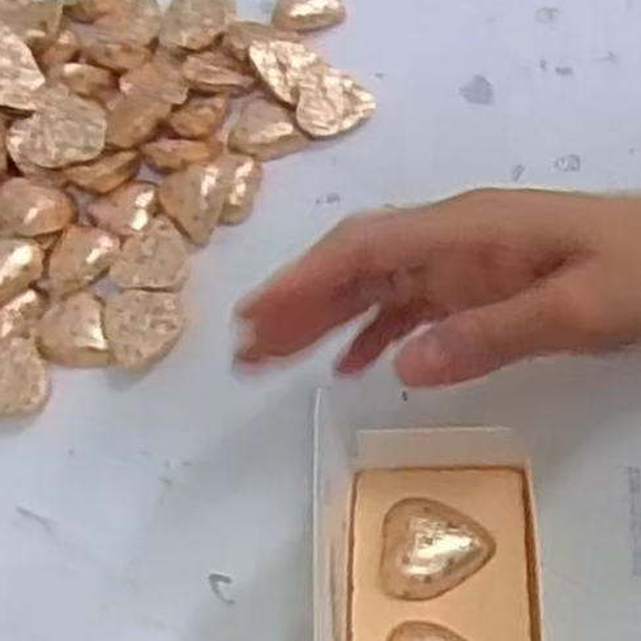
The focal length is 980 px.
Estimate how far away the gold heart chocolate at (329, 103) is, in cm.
43.1
